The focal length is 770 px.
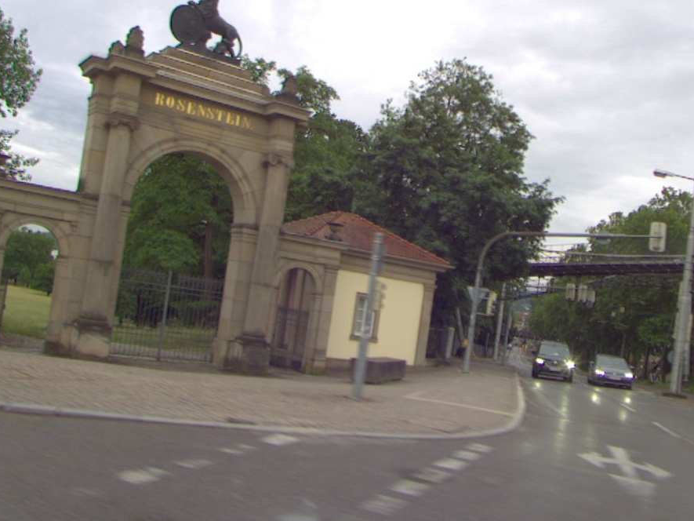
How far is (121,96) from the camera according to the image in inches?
888

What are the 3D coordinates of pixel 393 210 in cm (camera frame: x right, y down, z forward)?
(222, -223, 3640)

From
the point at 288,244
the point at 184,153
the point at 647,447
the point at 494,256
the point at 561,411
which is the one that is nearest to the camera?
the point at 647,447

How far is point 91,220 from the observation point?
22.9 metres

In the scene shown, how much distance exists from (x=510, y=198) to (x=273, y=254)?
1184cm

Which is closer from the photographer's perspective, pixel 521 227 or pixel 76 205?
pixel 76 205

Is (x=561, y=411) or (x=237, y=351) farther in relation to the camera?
(x=237, y=351)

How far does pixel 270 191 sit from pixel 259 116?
2329 mm

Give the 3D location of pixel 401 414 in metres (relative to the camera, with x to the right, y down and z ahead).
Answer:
(0.72, 1.95, 10.08)

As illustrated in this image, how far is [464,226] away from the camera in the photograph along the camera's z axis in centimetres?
3328

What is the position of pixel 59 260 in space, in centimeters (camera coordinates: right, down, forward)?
(-830, 0, 2288)

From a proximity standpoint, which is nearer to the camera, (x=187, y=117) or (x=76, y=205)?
(x=76, y=205)

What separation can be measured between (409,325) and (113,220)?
42.9ft

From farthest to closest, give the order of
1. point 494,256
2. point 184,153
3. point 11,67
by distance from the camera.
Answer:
point 11,67, point 494,256, point 184,153

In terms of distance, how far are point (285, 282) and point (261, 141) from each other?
6377 millimetres

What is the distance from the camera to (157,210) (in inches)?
1668

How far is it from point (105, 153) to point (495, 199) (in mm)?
16389

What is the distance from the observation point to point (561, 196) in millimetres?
34293

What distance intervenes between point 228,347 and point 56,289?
5.48 metres

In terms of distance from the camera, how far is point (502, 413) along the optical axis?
12.4m

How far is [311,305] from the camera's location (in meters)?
27.7

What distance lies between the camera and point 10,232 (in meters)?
22.1

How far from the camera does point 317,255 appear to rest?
26.9 meters
